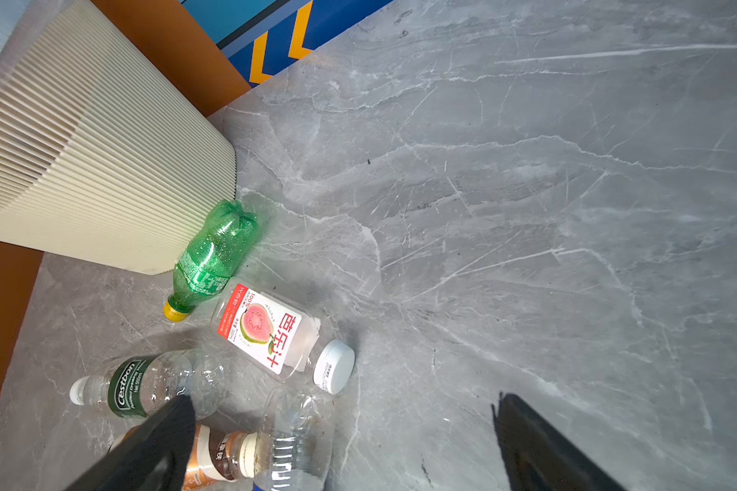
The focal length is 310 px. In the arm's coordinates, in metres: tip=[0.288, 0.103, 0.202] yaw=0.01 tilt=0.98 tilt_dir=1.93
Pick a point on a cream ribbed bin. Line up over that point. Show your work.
Cream ribbed bin: pixel (84, 166)
Spot straight below the gripper: (446, 394)
Offset right in the picture ~ -0.270 m
Offset up in the picture ~ 0.181 m
Picture right, in the arm's axes = (cos(yaw), sin(yaw)) = (cos(0.01), sin(0.01)) = (1.000, 0.010)
Picture up, in the arm's axes = (-sin(yaw), cos(yaw)) = (-0.010, 1.000)
Move = offset right * picture right + offset up * picture up = -0.270 * (1.000, 0.010) + 0.181 * (-0.010, 1.000) = (-0.272, 0.178) m
Goal = tip + move = (0.288, 0.103) + (-0.272, 0.178) = (0.016, 0.281) m
Distance to move = sqrt((-0.272)**2 + 0.178**2) = 0.325 m
Lined up before the move (within 0.02 m)? 0.325 >= 0.02, so no
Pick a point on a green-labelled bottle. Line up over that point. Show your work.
Green-labelled bottle: pixel (212, 257)
Spot straight below the gripper: (446, 394)
Offset right in the picture ~ -0.235 m
Offset up in the picture ~ 0.133 m
Picture right, in the arm's axes = (cos(yaw), sin(yaw)) = (cos(0.01), sin(0.01)) = (1.000, 0.010)
Picture up, in the arm's axes = (-sin(yaw), cos(yaw)) = (-0.010, 1.000)
Move = offset right * picture right + offset up * picture up = -0.235 * (1.000, 0.010) + 0.133 * (-0.010, 1.000) = (-0.236, 0.131) m
Goal = tip + move = (0.288, 0.103) + (-0.236, 0.131) = (0.052, 0.234) m
Distance to move = sqrt((-0.236)**2 + 0.131**2) = 0.270 m
Lined up before the move (within 0.02 m)? 0.270 >= 0.02, so no
